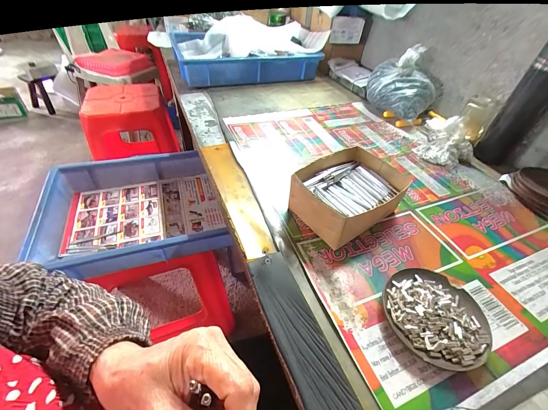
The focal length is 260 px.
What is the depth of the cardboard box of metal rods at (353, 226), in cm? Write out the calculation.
Opposite edges: (302, 220), (389, 164)
Real size ≈ 16.4 cm
Apparent size = √((389 - 302)² + (220 - 164)²) = 103 px
Depth = focal length × real size / apparent size = 260 × 16.4 / 103 = 41.4 cm
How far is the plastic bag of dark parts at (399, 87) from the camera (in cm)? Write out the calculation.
Opposite edges: (424, 46), (370, 105)
Real size ≈ 20.1 cm
Apparent size = √((424 - 370)² + (105 - 46)²) = 80 px
Depth = focal length × real size / apparent size = 260 × 20.1 / 80 = 65.3 cm
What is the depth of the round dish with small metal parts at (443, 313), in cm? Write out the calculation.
Opposite edges: (387, 281), (487, 360)
Real size ≈ 15.0 cm
Apparent size = √((487 - 387)² + (360 - 281)²) = 127 px
Depth = focal length × real size / apparent size = 260 × 15.0 / 127 = 30.7 cm
